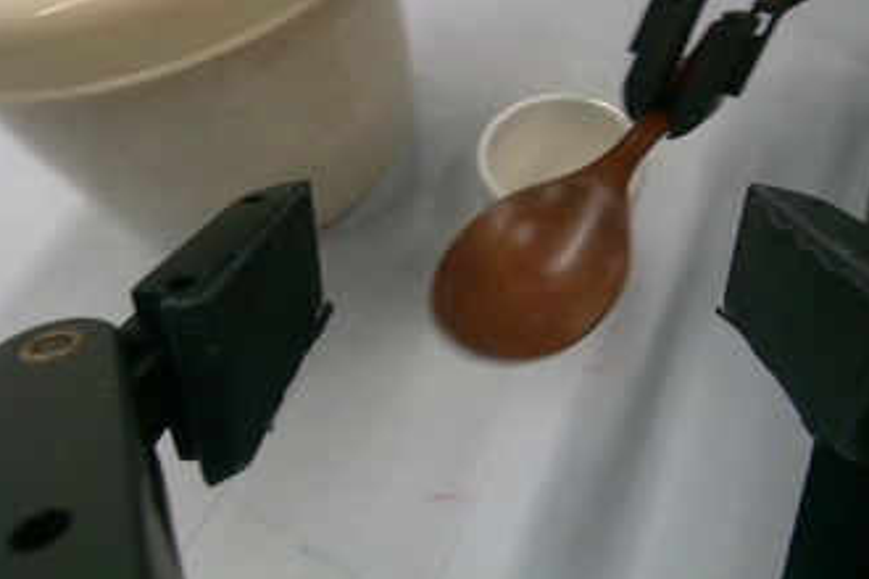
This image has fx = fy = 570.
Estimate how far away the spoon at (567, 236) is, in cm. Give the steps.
True size ≈ 3.8 cm
Edges: (536, 184), (610, 309)
Apparent size = √((610 - 536)² + (309 - 184)²) = 145 px
Distance from the camera = focal length × true size / apparent size = 570 × 3.8 / 145 = 14.9 cm
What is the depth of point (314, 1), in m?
0.176
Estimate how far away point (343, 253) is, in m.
0.284
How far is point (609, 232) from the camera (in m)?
0.149
